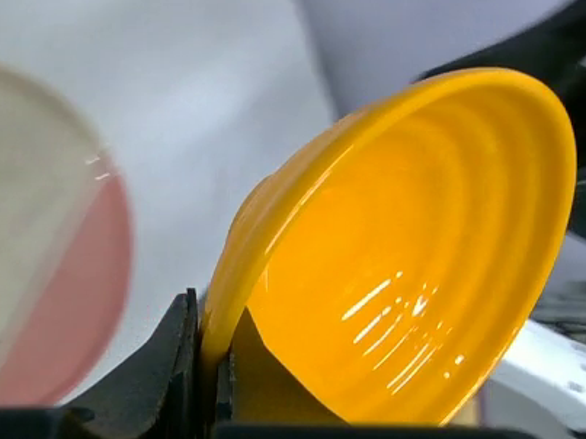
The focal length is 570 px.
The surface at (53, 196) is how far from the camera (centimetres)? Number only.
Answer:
35.0
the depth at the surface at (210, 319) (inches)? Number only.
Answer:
4.3
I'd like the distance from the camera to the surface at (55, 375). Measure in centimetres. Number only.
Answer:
34.1
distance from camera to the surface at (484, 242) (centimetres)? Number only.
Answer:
18.8
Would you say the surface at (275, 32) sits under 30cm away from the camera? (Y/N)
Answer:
N
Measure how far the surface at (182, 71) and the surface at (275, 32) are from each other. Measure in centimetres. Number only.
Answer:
16.1
